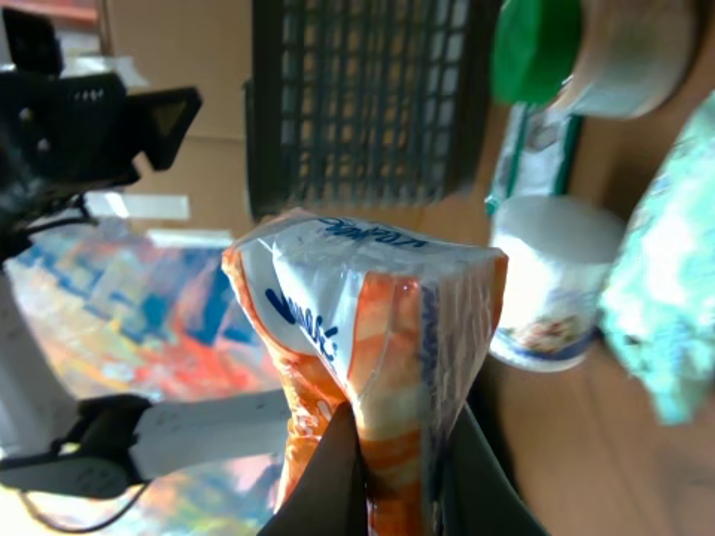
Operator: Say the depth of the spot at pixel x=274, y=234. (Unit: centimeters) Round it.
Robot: Looks like 9 centimeters.
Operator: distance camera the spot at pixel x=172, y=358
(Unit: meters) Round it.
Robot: I'd say 1.20 meters.
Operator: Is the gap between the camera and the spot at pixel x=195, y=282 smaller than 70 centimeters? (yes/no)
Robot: no
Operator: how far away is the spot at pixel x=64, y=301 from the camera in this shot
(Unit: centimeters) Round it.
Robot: It's roughly 113 centimeters from the lens.
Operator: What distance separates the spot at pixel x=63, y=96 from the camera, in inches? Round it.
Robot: The spot at pixel x=63, y=96 sits about 12 inches away.
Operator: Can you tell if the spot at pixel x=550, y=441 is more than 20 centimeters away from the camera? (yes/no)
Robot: yes
